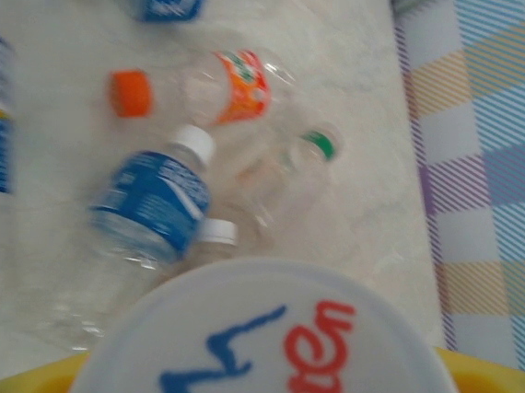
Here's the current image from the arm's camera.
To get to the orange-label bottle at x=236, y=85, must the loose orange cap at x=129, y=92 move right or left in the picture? right
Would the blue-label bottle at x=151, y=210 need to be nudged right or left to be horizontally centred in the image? right
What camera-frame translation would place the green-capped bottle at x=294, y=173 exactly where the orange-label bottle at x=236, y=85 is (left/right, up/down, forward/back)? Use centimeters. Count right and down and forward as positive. -5.2, -5.2, -10.5
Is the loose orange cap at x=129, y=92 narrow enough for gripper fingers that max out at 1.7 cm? no
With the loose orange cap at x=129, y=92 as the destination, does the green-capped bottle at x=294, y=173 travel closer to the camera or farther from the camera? closer
